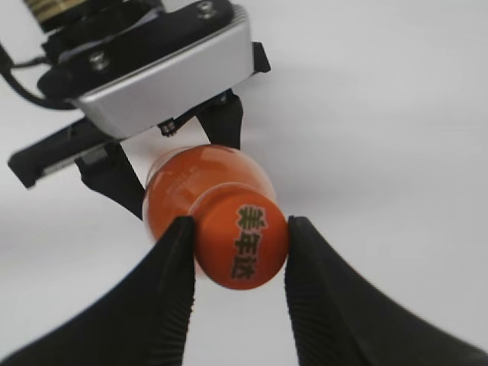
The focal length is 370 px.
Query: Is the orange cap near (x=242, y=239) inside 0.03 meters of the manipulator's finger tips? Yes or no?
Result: yes
